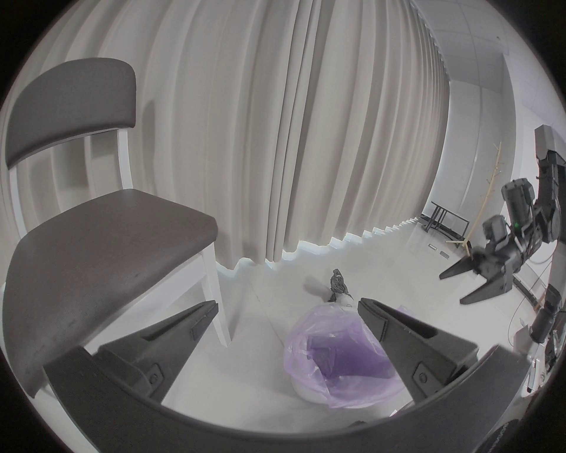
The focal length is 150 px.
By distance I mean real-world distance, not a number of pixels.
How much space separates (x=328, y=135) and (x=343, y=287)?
70.5cm

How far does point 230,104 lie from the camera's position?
0.381 meters

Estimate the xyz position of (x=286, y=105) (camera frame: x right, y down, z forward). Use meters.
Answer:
(0.011, -0.427, 0.449)

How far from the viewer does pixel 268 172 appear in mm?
545

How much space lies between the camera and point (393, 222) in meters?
1.493

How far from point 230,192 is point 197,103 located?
0.328 m

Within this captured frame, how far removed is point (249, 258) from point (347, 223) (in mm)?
674

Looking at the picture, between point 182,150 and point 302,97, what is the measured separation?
0.453m

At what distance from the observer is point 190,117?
0.370 metres

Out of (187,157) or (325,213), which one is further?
(325,213)

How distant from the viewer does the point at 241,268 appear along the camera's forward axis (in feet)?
2.418

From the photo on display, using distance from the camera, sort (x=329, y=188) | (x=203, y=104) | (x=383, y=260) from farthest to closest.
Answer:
(x=383, y=260)
(x=329, y=188)
(x=203, y=104)

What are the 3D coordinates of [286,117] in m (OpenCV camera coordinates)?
(0.010, -0.390, 0.469)

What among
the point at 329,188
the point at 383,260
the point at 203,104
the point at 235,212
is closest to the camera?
the point at 203,104

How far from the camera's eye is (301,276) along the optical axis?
0.757m

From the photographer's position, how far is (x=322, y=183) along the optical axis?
79.0 centimetres

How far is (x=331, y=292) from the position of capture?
67.9 centimetres

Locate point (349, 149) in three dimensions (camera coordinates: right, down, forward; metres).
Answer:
(0.340, -0.399, 0.697)

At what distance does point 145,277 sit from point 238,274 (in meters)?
0.622

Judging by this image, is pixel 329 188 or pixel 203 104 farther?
pixel 329 188

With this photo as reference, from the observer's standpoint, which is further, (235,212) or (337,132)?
(337,132)

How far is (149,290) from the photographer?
0.131 m

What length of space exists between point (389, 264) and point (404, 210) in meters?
1.040
